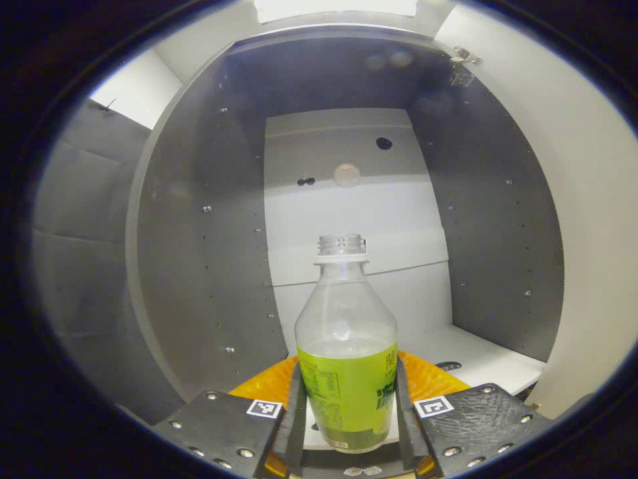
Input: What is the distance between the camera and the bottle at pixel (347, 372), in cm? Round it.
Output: 8
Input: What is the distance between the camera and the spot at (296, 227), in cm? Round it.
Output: 43
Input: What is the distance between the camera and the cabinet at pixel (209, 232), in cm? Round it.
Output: 21
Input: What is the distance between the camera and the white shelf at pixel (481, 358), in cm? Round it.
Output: 20
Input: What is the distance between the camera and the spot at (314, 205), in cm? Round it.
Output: 43
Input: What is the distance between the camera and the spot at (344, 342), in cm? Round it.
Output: 9
